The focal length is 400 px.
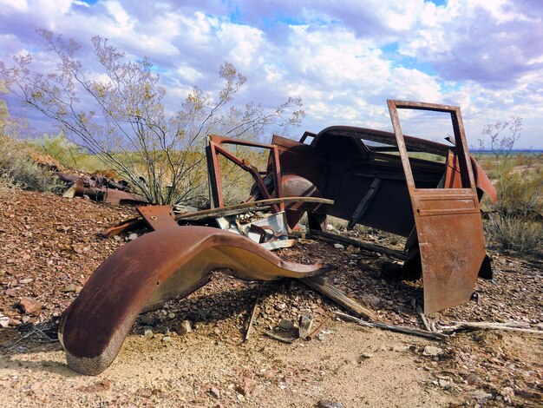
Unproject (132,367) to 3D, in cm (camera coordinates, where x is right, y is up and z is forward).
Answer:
(-80, -94, 230)

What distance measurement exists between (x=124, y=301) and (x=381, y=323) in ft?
7.00

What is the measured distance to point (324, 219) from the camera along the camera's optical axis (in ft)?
18.7

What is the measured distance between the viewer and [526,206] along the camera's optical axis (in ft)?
26.5

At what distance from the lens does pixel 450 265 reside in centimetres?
367

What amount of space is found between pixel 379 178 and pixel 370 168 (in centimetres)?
28

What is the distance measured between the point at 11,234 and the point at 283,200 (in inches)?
117

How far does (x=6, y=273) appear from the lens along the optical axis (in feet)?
12.1

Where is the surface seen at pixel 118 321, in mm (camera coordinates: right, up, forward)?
(-755, -580, 1974)

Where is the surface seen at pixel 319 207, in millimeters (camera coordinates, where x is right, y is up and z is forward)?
(659, -53, 5477)

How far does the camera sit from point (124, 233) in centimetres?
464

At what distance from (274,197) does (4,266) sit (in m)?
3.01

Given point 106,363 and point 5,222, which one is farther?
point 5,222

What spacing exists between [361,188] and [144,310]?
14.4 ft

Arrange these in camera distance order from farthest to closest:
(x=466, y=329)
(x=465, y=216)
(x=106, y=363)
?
1. (x=465, y=216)
2. (x=466, y=329)
3. (x=106, y=363)

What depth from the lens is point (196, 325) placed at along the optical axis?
3057mm

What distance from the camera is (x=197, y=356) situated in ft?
8.41

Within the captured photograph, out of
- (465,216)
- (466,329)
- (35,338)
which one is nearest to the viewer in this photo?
(35,338)

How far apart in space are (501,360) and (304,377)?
1420 millimetres

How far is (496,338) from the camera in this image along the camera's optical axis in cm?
305

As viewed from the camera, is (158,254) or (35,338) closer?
(158,254)

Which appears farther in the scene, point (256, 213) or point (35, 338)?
point (256, 213)

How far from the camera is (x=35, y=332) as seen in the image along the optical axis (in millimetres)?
2830
